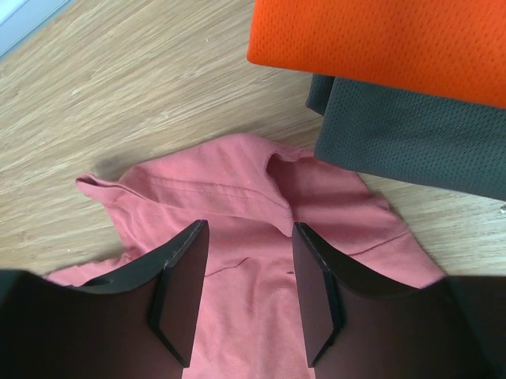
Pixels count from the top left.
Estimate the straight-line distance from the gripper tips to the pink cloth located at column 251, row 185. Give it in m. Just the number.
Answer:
0.053
